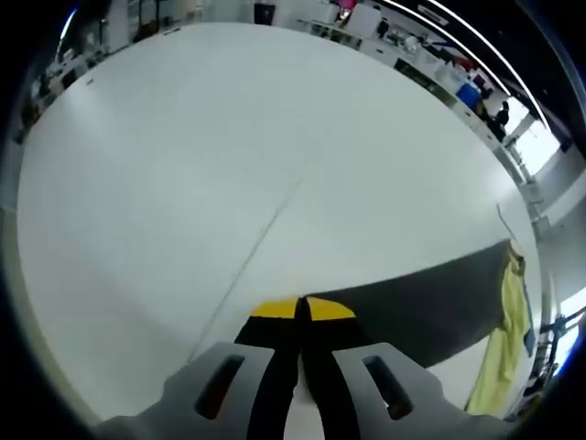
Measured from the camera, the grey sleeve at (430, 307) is 0.135 m away.
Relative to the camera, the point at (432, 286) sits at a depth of 0.146 m.
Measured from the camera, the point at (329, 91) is 0.278 m away.
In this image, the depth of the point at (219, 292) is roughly 0.112 m.
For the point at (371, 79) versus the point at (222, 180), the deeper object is the point at (371, 79).
